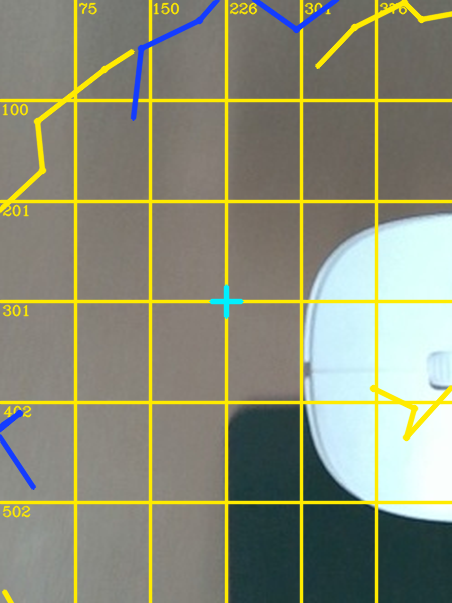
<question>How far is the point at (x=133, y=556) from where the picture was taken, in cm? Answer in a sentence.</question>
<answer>Relative to the camera, the point at (x=133, y=556) sits at a depth of 26.1 cm.</answer>
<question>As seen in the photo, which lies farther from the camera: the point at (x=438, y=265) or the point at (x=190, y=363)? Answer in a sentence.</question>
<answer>Depth comparison of the point at (x=438, y=265) and the point at (x=190, y=363): the farther is the point at (x=190, y=363).</answer>
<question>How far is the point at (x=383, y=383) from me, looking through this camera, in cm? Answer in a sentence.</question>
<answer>The distance from the camera to the point at (x=383, y=383) is 12.2 cm.</answer>
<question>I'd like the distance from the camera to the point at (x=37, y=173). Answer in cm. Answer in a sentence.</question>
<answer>The point at (x=37, y=173) is at a depth of 25.3 cm.</answer>
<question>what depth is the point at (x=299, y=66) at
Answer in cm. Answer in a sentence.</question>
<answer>The point at (x=299, y=66) sits 27.1 cm from the camera.</answer>
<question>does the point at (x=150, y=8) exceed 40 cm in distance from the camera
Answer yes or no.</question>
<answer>No</answer>
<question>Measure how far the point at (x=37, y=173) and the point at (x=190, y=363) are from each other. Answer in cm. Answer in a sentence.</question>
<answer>The straight-line distance between the point at (x=37, y=173) and the point at (x=190, y=363) is 8.6 cm.</answer>
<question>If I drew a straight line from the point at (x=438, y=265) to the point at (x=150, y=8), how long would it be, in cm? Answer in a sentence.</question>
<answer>Going straight from the point at (x=438, y=265) to the point at (x=150, y=8) covers 18.1 cm.</answer>
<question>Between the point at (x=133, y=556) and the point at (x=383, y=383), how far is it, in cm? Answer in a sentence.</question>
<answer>A straight line from the point at (x=383, y=383) to the point at (x=133, y=556) would be 17.1 cm long.</answer>
